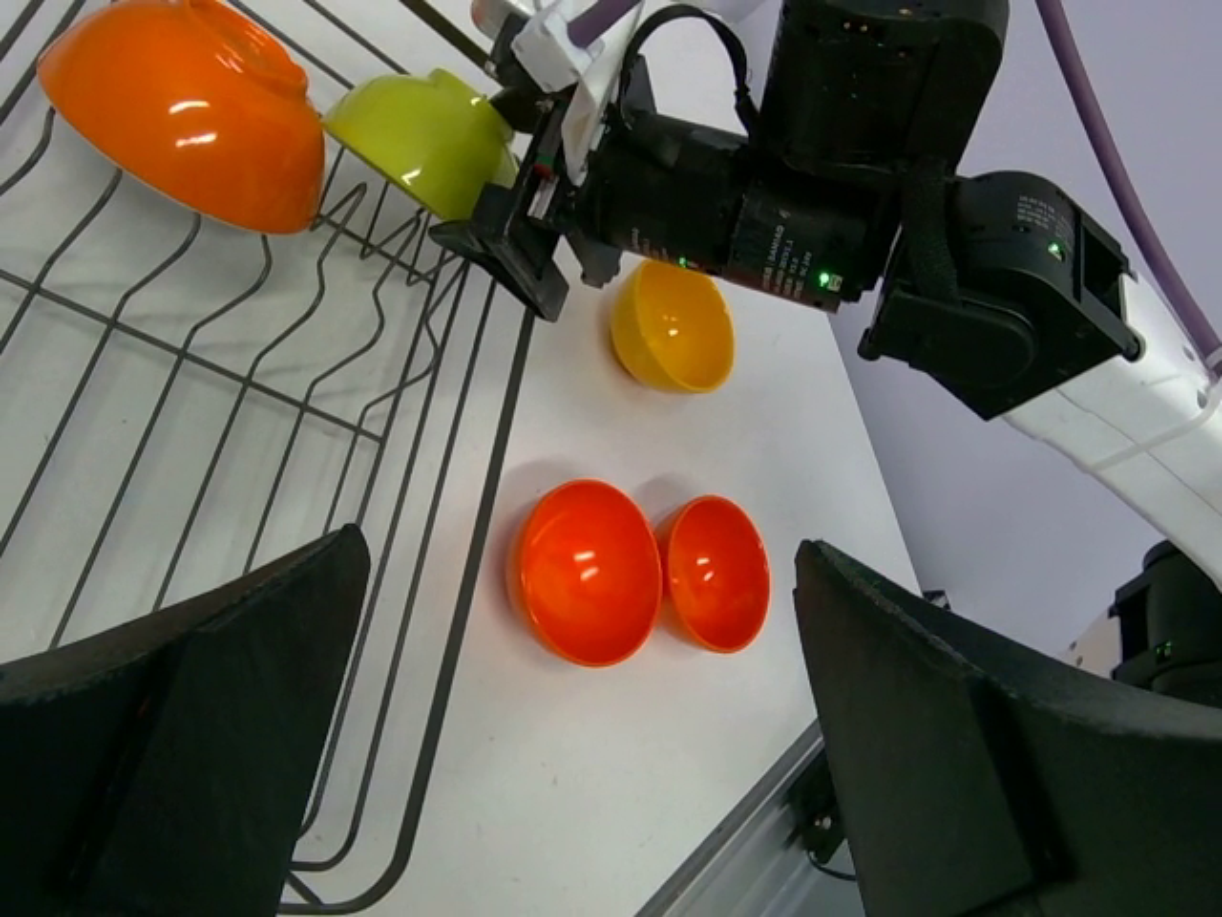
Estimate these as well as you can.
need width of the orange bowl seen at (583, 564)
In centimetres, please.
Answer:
I'd put it at 9.8 cm.
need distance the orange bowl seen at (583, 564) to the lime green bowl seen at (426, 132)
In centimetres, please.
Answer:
About 27.4 cm apart.
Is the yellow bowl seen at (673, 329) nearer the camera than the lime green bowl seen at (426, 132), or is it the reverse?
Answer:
That's the lime green bowl.
